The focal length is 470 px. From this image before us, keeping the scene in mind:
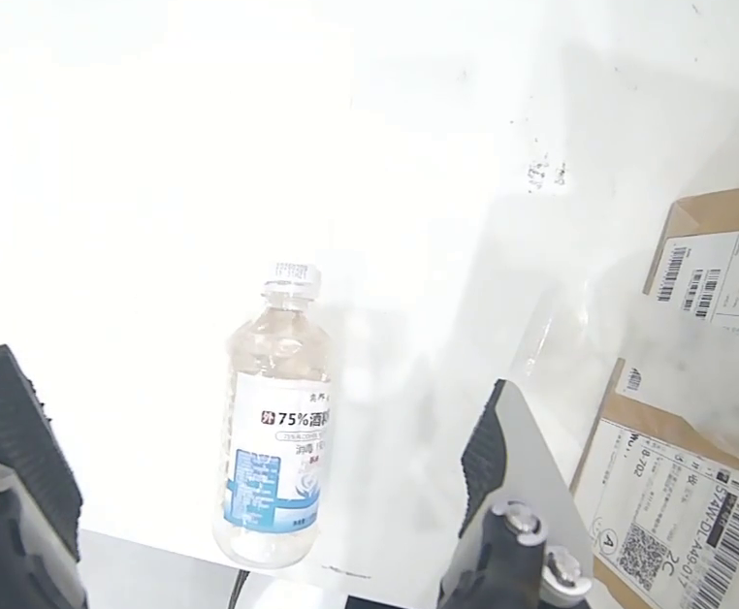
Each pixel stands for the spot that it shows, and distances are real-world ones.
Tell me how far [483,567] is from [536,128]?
0.297m

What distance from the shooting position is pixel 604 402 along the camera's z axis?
0.336 meters

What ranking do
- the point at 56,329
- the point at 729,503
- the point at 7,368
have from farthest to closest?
the point at 56,329, the point at 729,503, the point at 7,368

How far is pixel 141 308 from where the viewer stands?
0.953 ft

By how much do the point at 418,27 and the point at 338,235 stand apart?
0.131m

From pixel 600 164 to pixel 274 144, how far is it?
202 mm

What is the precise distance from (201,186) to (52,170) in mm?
101

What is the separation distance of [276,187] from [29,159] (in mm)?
167

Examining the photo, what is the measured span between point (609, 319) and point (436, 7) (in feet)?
0.729

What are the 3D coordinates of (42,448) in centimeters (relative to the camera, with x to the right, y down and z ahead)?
(-7.4, 3.2, 8.9)

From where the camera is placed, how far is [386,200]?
0.312m

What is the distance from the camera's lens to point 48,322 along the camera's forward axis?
0.281m

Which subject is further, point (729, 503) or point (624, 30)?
point (624, 30)

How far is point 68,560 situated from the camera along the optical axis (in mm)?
74

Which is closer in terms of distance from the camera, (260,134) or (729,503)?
(729,503)

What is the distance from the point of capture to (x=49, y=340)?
281mm

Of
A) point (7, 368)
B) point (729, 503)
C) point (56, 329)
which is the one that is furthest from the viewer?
point (56, 329)

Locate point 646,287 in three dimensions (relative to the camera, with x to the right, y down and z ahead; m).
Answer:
(0.173, -0.009, 0.336)

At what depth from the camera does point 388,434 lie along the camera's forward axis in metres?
0.321

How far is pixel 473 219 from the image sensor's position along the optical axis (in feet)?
1.052

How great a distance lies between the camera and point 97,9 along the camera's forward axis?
0.912 ft

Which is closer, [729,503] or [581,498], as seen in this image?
[729,503]

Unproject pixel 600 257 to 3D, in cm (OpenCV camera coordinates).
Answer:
(14.4, -2.8, 33.4)
